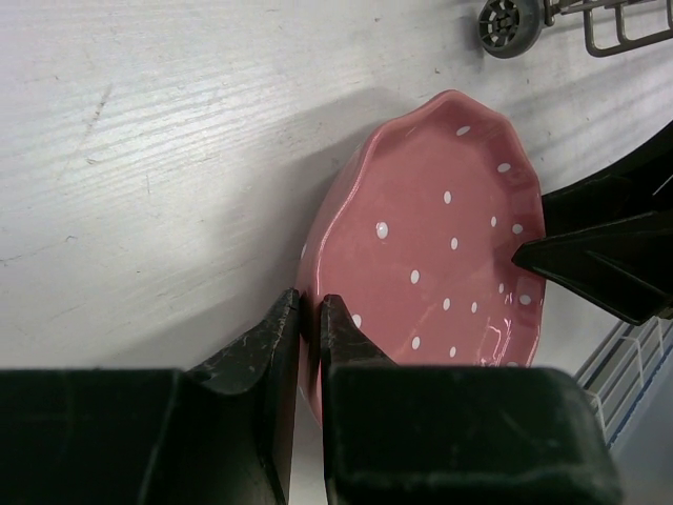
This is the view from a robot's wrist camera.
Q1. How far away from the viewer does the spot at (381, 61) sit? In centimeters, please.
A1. 19.9 cm

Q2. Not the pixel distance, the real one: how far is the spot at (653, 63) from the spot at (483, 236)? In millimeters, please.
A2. 345 mm

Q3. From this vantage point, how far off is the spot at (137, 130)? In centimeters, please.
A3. 13.8 cm

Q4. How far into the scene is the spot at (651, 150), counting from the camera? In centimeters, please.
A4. 24.0 cm

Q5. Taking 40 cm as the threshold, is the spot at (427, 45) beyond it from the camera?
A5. No

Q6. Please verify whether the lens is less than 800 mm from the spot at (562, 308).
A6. Yes

